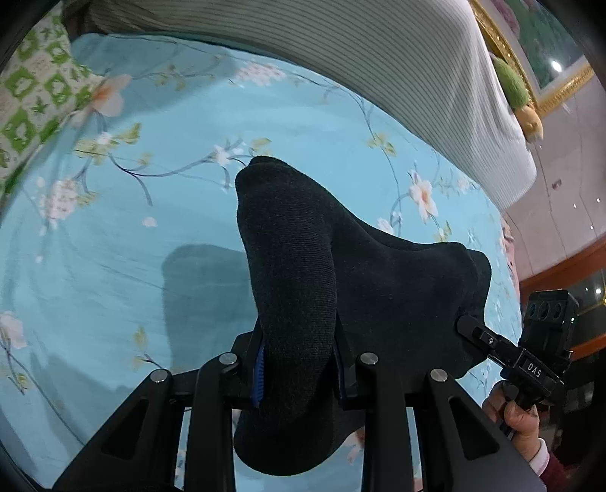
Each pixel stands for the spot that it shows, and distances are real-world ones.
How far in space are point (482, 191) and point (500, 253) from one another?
0.798ft

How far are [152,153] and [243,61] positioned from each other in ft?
0.75

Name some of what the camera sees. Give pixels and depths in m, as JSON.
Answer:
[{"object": "striped grey-white bolster", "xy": [379, 64], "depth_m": 0.319}, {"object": "black pants", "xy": [303, 273], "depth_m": 0.094}, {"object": "blue flowered bedsheet", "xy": [114, 235], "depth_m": 0.162}]

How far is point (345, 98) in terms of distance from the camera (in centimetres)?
35.2

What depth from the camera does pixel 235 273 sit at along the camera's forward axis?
213 millimetres

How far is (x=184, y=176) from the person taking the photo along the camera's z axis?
21.5 cm

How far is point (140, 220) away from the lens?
17.9 cm

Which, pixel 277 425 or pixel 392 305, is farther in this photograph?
pixel 392 305

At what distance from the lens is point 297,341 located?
87 mm

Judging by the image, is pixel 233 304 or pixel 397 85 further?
pixel 397 85

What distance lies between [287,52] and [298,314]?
1.450ft

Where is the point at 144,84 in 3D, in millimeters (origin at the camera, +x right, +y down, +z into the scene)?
(-221, -233, 202)

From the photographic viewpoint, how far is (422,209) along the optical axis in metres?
0.41

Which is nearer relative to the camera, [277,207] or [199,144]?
[277,207]

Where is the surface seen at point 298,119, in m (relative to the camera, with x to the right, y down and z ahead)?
(-0.006, -0.202, 0.312)

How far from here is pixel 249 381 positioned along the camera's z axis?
0.07 m

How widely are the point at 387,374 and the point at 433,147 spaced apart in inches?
24.85

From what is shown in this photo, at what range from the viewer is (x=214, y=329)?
0.19m
